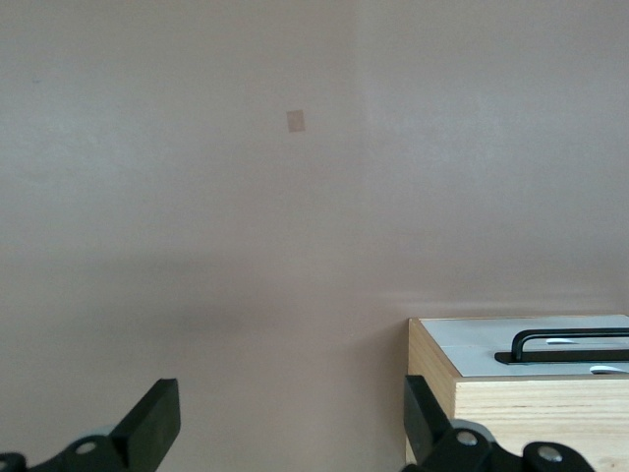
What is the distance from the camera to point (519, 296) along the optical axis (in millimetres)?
587

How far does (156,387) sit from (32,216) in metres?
0.566

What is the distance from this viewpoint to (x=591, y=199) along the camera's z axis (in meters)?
0.567

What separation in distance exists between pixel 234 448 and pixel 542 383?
473mm

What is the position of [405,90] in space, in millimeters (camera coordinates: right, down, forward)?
(125, -213, 543)

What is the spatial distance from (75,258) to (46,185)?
4.48 inches

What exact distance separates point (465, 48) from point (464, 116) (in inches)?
3.67

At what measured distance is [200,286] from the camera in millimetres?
579

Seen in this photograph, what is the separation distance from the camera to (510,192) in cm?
56.4

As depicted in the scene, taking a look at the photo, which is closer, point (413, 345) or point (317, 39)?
point (317, 39)

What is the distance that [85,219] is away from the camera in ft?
1.851

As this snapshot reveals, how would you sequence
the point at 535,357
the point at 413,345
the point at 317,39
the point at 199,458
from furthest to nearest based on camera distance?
the point at 199,458, the point at 413,345, the point at 317,39, the point at 535,357

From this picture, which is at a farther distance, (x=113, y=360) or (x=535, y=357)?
(x=113, y=360)

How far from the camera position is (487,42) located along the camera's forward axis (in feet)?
1.754

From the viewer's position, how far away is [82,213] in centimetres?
56.3

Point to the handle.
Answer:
(576,333)

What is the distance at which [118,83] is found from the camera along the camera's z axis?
21.18 inches

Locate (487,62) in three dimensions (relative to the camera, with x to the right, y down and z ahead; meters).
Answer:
(0.243, -0.253, 0.539)
